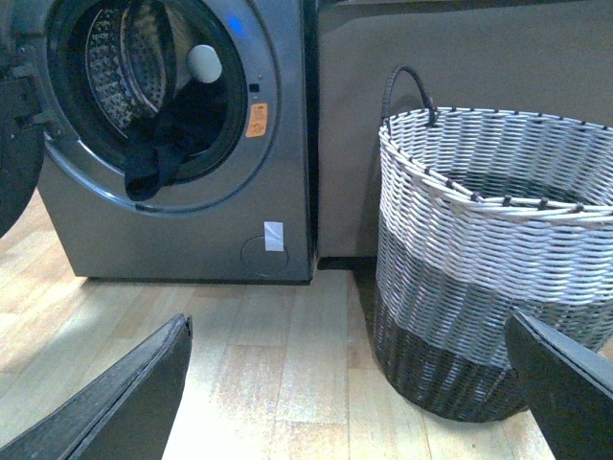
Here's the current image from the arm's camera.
Where does the woven basket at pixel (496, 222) sit, left or right, with respect to the gripper? Tell me briefly. Easy: right.
How far is the woven basket in front of your fingers, counting only the gripper's forward direction (millimetres)? Tell me briefly. 302 mm.
